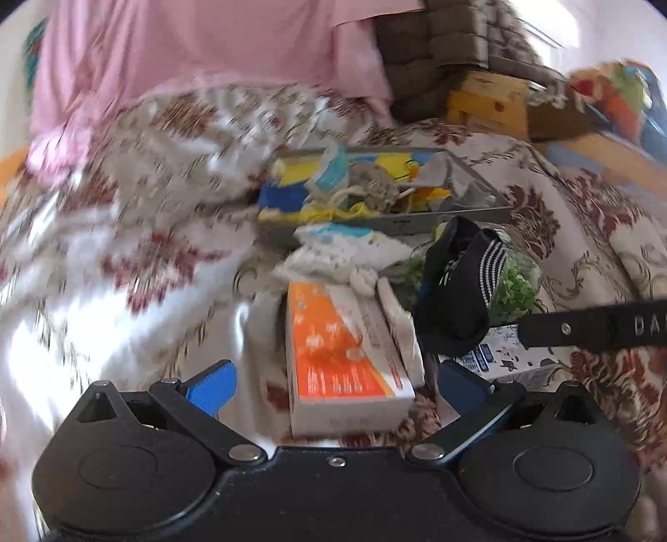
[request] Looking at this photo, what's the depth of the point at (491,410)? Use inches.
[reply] 2.9in
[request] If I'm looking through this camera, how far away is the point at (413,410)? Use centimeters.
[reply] 22.0cm
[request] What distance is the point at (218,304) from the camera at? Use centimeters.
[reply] 30.7cm
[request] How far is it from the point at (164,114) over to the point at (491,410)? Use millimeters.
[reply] 758mm
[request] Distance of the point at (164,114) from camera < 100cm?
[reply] Yes
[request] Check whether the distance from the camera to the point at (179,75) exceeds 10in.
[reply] Yes
